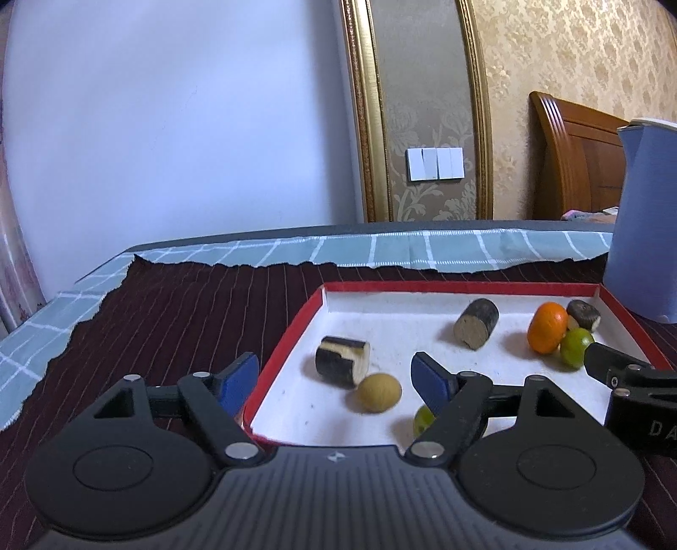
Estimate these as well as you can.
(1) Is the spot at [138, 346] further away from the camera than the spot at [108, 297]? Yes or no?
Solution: No.
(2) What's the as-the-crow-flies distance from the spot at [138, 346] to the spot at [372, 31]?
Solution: Estimated: 0.854 metres.
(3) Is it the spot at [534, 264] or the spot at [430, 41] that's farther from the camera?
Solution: The spot at [430, 41], it's more distant.
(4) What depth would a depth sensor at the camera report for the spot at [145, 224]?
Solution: Looks like 0.854 metres.
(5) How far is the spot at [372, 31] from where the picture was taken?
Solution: I'd say 0.633 metres.
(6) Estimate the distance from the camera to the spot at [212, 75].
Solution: 0.712 metres.
